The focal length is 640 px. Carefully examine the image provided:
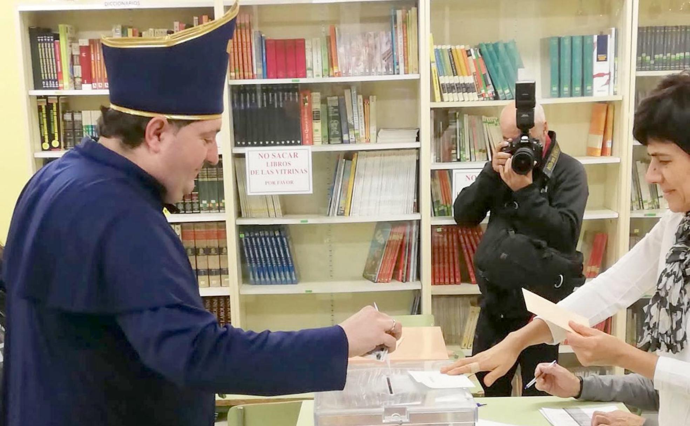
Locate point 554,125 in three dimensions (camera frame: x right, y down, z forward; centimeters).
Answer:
(111, -47, 342)

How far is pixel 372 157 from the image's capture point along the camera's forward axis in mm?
3326

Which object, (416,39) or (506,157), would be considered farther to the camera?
(416,39)

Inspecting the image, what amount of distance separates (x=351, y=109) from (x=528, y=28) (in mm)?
1015

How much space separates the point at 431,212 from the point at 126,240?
7.92ft

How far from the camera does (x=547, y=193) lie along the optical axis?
2.60 metres

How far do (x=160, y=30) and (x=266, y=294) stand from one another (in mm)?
1478

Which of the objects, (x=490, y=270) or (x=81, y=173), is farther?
(x=490, y=270)

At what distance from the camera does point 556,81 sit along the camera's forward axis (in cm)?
324

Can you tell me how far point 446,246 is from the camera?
337 cm

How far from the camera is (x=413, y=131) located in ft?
10.8

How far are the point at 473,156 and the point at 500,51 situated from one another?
21.2 inches

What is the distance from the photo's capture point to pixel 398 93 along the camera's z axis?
3373 millimetres

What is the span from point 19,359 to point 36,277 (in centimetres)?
18

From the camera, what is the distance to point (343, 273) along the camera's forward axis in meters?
3.54

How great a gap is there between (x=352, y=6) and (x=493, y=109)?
35.3 inches

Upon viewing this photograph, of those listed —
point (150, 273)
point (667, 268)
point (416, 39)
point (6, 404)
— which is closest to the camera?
point (150, 273)

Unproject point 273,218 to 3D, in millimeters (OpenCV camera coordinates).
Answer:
(-372, 28, 3354)

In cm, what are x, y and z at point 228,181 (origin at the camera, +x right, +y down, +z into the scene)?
(-58, -16, 322)

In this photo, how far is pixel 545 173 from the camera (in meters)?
2.57

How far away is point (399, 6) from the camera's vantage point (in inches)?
126

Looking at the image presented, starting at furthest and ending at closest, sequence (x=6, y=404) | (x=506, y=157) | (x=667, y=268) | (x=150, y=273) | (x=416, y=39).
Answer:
(x=416, y=39) > (x=506, y=157) > (x=667, y=268) > (x=6, y=404) > (x=150, y=273)
